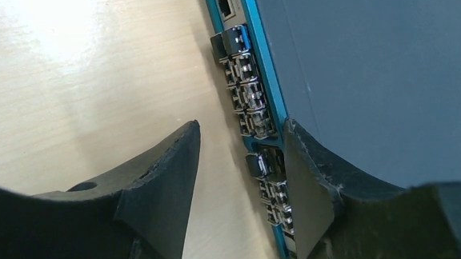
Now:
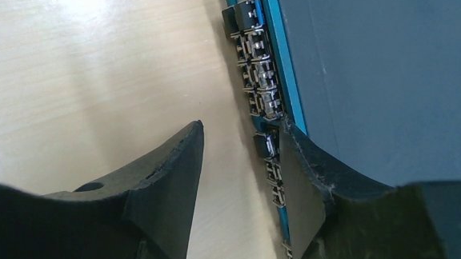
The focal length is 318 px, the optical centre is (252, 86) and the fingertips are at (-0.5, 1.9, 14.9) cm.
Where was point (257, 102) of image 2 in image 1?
[248, 123]
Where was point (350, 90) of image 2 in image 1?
[335, 107]
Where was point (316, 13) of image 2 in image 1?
[298, 36]
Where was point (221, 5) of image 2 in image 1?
[209, 33]
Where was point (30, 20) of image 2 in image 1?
[28, 53]
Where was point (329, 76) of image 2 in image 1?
[313, 94]
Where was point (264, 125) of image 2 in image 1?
[255, 145]
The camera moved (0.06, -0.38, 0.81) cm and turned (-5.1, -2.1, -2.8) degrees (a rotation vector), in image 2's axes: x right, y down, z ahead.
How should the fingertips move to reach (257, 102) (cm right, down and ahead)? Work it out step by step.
In image 1: (248, 123)
Lens distortion: small
Without the rotation = (248, 123) rotated by (5.1, 2.1, 2.8) degrees = (259, 95)
Disparity in y = 95 - 102 = -7 px, too small to triangulate
Estimated depth ≈ 15.8 cm
Right of the camera = (x - centre x) · depth / focal length = (257 - 252) · 15.8 / 318 = 0.2 cm
Down from the camera = (y - centre y) · depth / focal length = (102 - 86) · 15.8 / 318 = 0.8 cm
Offset = (right, down, depth) - fingertips = (0.2, 0.8, 15.8) - (-0.5, 1.9, 14.9) = (0.7, -1.1, 0.9) cm
Is that point where the fingertips would close? maybe
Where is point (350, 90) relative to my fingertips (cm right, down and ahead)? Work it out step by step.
In image 1: (335, 107)
Lens distortion: small
Without the rotation = (335, 107) rotated by (5.1, 2.1, 2.8) degrees = (347, 83)
Disparity in y = 83 - 90 = -7 px, too small to triangulate
Estimated depth ≈ 16.0 cm
Right of the camera = (x - centre x) · depth / focal length = (350 - 252) · 16.0 / 318 = 4.9 cm
Down from the camera = (y - centre y) · depth / focal length = (90 - 86) · 16.0 / 318 = 0.2 cm
Offset = (right, down, depth) - fingertips = (4.9, 0.2, 16.0) - (-0.5, 1.9, 14.9) = (5.4, -1.7, 1.1) cm
Is that point where the fingertips would close? no
